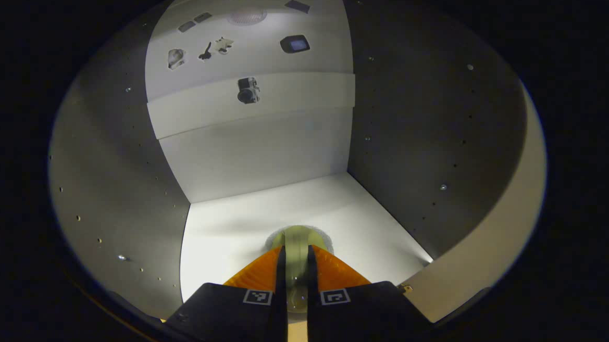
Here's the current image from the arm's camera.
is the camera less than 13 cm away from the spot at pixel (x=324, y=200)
no
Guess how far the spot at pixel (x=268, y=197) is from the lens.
31.3 cm
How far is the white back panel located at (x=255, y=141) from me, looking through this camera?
26.8 cm
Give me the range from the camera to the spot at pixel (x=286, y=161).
31.3 cm
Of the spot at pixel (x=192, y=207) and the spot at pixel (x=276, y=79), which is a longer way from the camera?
the spot at pixel (x=192, y=207)
